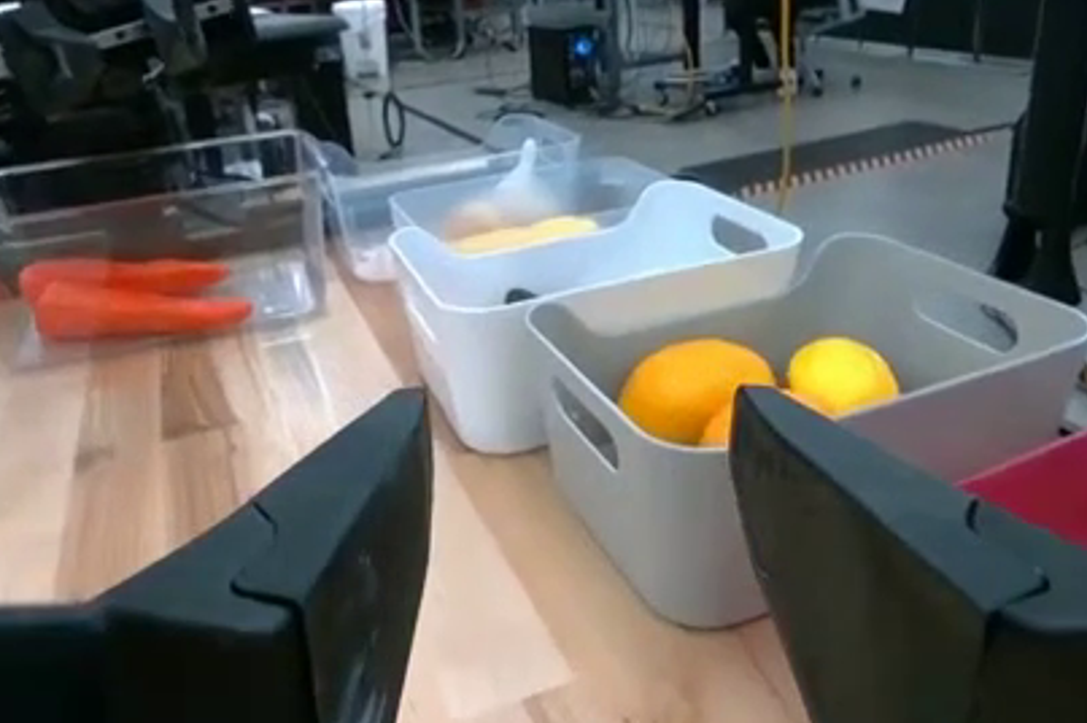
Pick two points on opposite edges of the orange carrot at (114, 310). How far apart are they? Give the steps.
Real size ≈ 13.6 cm
Edges: (33, 310), (252, 310)
Apparent size = 252 - 33 = 219 px
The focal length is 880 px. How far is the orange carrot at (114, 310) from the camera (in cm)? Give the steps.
Depth = focal length × real size / apparent size = 880 × 13.6 / 219 = 54.6 cm
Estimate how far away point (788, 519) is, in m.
0.088
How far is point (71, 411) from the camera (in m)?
0.483
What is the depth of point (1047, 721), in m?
0.053
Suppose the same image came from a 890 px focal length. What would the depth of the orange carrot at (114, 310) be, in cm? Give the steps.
Depth = focal length × real size / apparent size = 890 × 13.6 / 219 = 55.3 cm
